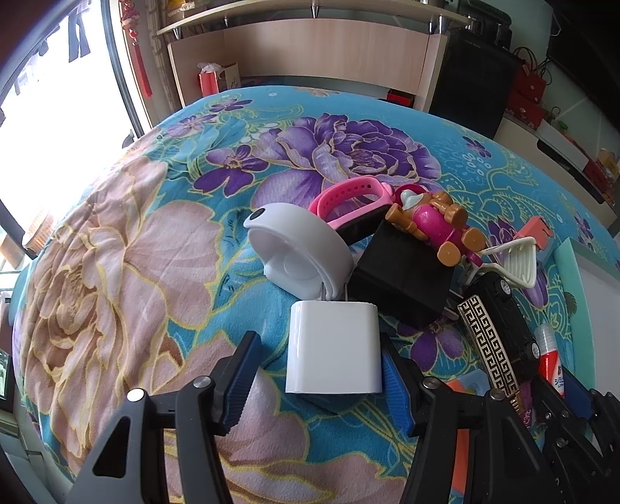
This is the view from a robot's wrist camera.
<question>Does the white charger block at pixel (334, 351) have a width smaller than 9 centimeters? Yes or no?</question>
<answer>yes</answer>
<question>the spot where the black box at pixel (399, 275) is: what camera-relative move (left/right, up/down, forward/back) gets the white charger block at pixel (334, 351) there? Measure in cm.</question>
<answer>3.3 to the right, 3.1 up, 1.8 forward</answer>
